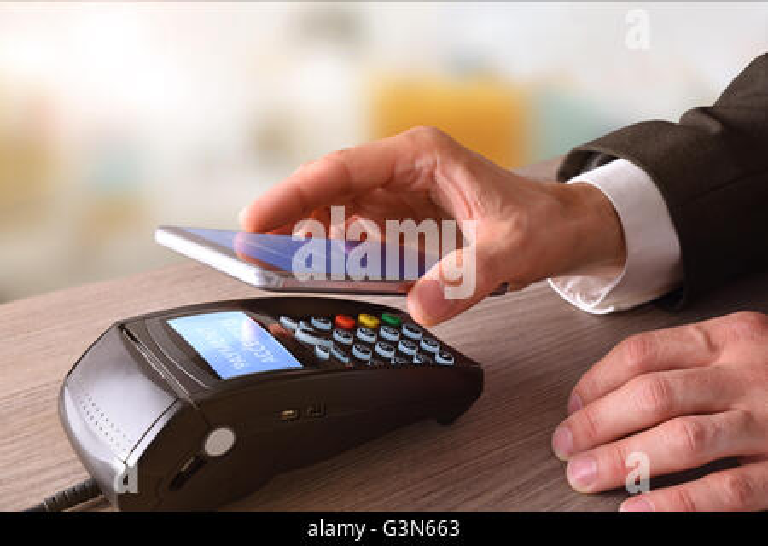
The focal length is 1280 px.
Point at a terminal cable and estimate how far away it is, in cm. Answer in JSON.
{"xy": [69, 497], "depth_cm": 46.0}
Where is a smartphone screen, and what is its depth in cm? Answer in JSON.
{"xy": [320, 255], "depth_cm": 51.9}
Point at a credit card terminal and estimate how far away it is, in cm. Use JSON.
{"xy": [248, 393], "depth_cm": 45.9}
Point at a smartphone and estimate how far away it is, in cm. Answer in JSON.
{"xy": [302, 260], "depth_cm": 50.3}
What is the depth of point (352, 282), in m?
0.490
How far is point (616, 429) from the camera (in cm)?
49.7
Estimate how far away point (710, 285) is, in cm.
61.1
